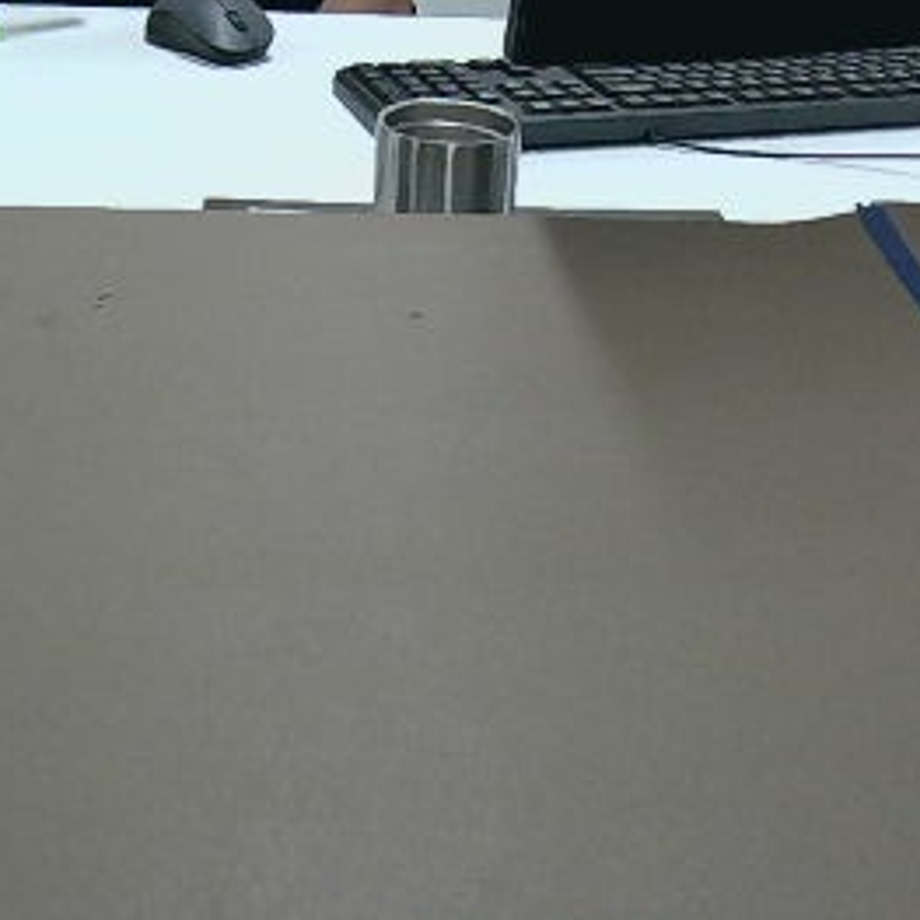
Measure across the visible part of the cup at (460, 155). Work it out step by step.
True size ≈ 5.4 cm
Opposite edges: (376, 155), (515, 155)
Apparent size = 515 - 376 = 139 px
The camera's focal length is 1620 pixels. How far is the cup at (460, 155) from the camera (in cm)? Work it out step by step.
Distance from the camera = focal length * true size / apparent size = 1620 * 5.4 / 139 = 62.9 cm
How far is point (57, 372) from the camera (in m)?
0.475
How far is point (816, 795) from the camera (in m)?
0.325
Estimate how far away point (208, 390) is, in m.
0.470
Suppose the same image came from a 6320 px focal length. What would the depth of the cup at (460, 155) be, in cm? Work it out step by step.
Distance from the camera = focal length * true size / apparent size = 6320 * 5.4 / 139 = 245.5 cm
